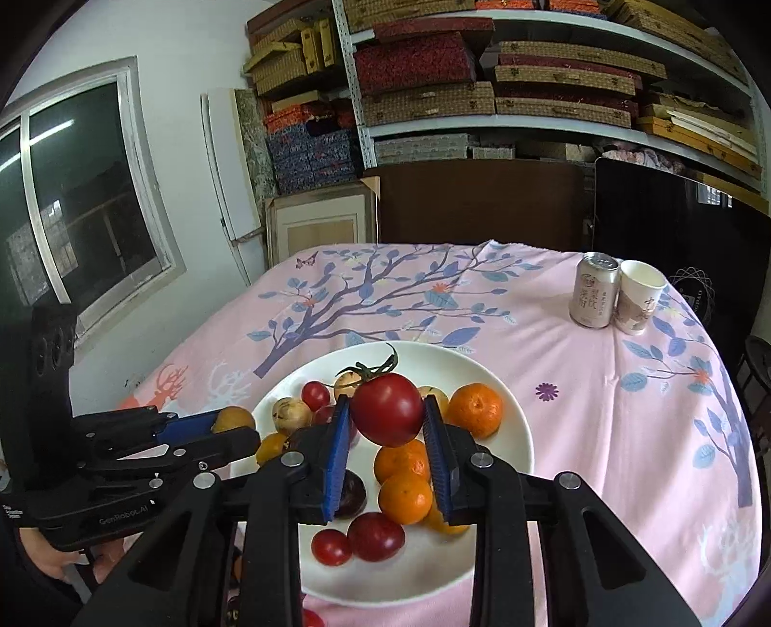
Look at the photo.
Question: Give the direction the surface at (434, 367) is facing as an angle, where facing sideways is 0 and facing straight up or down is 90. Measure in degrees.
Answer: 50

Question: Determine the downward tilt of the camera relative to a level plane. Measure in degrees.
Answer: 32

